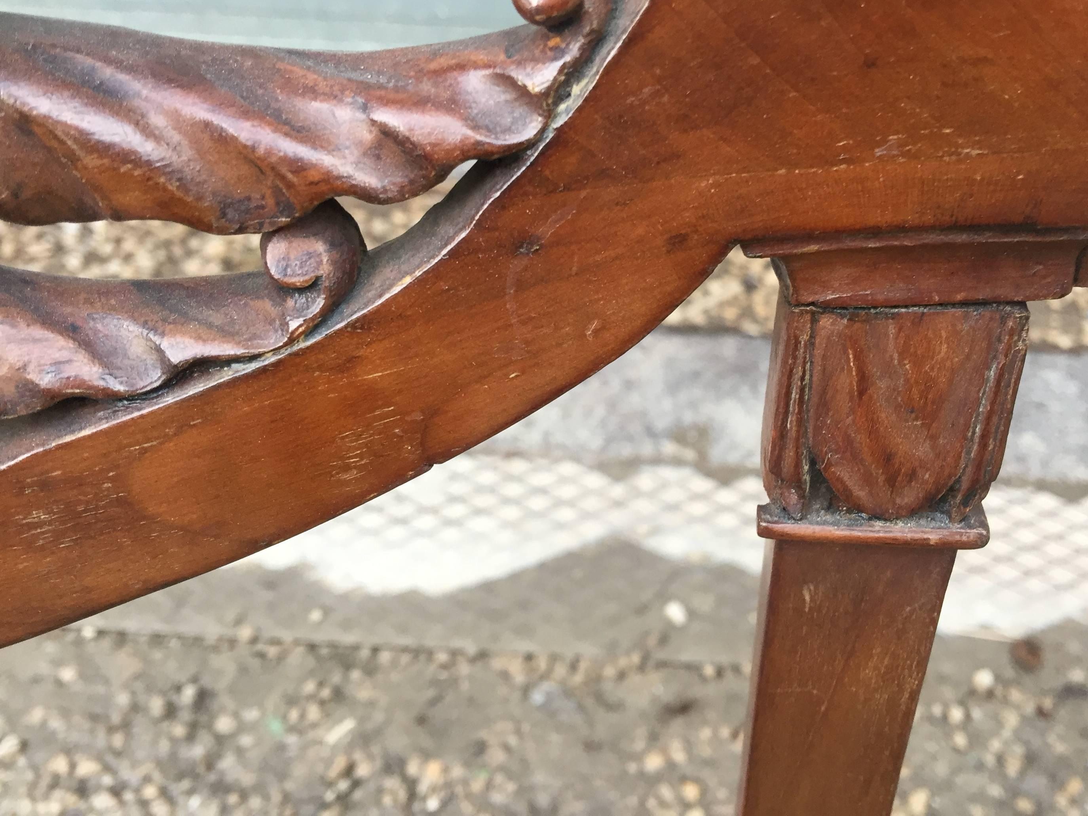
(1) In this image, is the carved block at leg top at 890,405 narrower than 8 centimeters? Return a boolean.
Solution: true
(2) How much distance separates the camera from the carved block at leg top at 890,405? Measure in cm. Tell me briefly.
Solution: Roughly 29.3 centimeters.
